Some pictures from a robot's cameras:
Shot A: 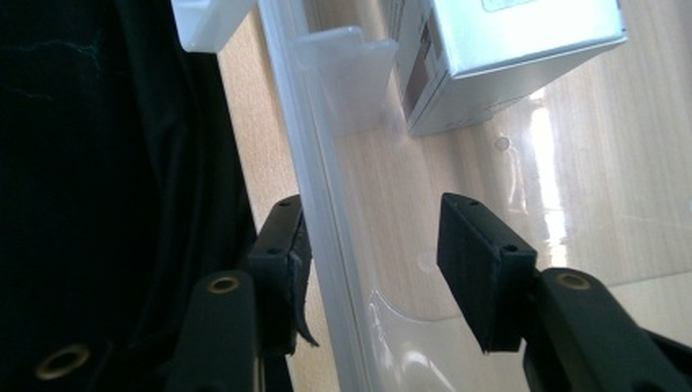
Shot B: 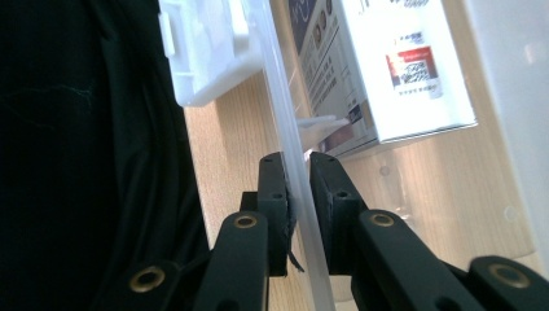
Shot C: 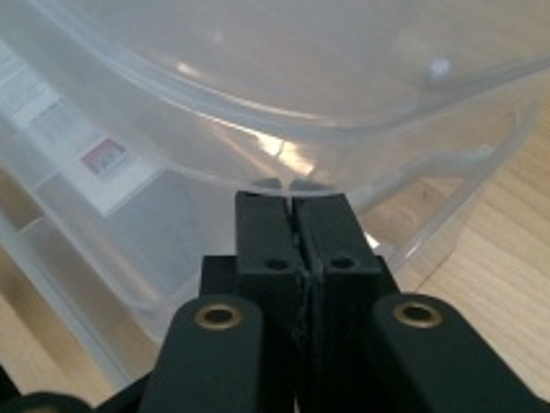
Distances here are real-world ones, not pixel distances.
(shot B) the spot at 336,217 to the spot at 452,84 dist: 6.2 centimeters
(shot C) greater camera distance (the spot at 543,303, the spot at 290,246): The spot at 543,303
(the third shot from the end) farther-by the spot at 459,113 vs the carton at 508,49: 4.7 centimeters
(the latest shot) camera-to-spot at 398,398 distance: 6.3 centimeters
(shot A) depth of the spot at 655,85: 15.4 centimeters
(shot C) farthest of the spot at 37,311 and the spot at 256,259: The spot at 37,311
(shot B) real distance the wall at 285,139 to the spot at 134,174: 14.6 centimeters
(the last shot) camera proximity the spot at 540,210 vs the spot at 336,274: The spot at 336,274
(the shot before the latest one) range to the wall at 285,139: 7.4 centimeters
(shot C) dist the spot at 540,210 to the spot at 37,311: 26.6 centimeters
